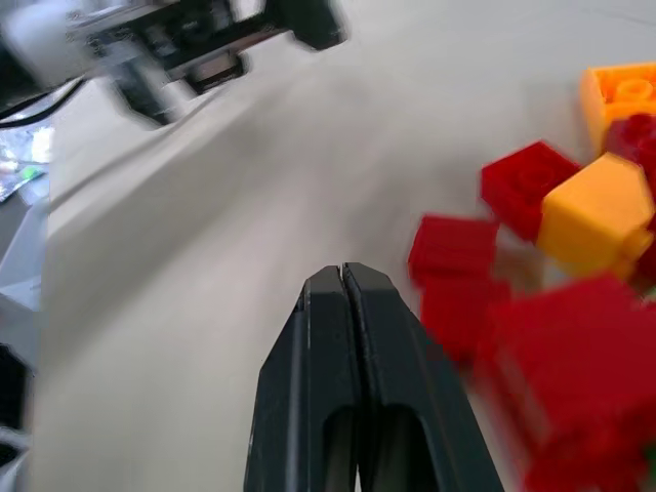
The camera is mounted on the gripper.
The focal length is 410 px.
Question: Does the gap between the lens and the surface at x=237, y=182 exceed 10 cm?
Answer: Yes.

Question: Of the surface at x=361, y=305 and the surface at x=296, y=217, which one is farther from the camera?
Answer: The surface at x=296, y=217.

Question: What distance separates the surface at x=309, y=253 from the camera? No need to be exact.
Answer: ~20 cm.

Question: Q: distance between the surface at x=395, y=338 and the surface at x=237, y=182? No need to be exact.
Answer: ~20 cm.

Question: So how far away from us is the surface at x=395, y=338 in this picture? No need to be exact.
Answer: ~7 cm.

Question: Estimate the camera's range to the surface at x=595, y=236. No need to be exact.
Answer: ~13 cm.

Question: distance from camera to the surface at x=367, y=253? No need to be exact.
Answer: ~18 cm.

